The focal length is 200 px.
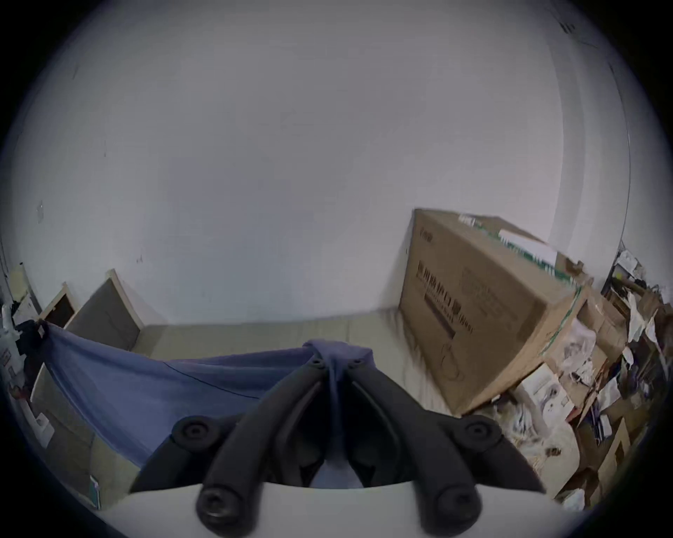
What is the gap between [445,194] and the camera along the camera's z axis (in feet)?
2.277

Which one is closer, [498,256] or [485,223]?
[498,256]

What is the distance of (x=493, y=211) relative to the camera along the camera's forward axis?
737 millimetres

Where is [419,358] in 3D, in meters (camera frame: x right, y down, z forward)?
(0.331, 0.356, 0.702)

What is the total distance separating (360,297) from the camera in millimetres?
912

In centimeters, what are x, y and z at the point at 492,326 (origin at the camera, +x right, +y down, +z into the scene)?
(38.5, 14.2, 37.9)

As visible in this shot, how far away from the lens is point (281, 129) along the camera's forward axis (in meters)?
0.524

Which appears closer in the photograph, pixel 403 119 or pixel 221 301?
pixel 403 119

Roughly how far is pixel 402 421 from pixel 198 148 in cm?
81.0

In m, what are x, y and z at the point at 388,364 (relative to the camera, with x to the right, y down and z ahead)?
(0.201, 0.363, 0.692)

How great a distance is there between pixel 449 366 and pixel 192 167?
3.659ft

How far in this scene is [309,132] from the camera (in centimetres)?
54.4

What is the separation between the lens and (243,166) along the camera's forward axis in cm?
56.4

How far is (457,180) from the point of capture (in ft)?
2.182

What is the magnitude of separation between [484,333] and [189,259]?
3.459ft

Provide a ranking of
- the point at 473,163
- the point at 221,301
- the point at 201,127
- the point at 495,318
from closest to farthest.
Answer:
the point at 495,318
the point at 201,127
the point at 473,163
the point at 221,301

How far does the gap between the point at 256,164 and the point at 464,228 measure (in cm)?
73.2

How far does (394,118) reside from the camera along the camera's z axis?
0.543 metres

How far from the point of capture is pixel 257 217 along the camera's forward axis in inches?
26.02

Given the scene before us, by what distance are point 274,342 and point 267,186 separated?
62.0cm

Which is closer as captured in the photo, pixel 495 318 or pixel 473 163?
pixel 495 318

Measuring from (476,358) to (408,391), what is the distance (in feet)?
0.895

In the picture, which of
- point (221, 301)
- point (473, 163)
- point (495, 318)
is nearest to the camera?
point (495, 318)
